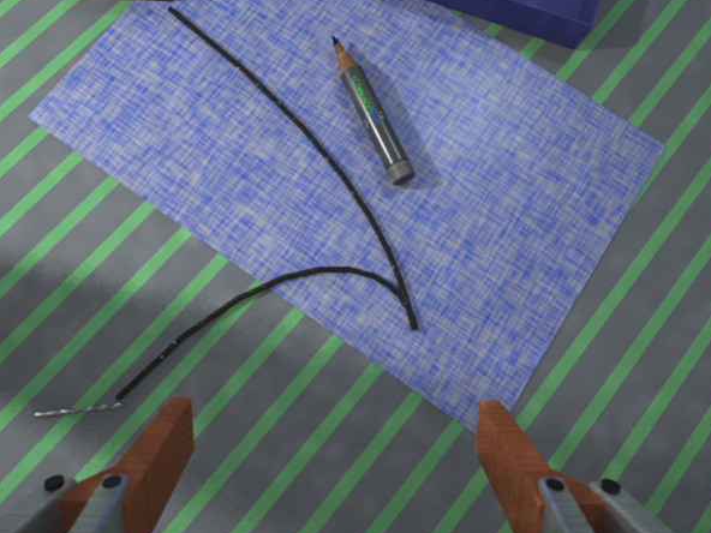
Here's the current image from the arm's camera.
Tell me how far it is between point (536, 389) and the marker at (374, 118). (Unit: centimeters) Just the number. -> 20.0
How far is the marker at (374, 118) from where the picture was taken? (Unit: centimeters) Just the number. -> 28.5
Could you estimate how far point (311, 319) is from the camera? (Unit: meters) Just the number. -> 0.278
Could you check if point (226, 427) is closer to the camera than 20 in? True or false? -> True.
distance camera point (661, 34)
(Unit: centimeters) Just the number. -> 32.8
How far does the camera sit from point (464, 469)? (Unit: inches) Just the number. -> 10.6
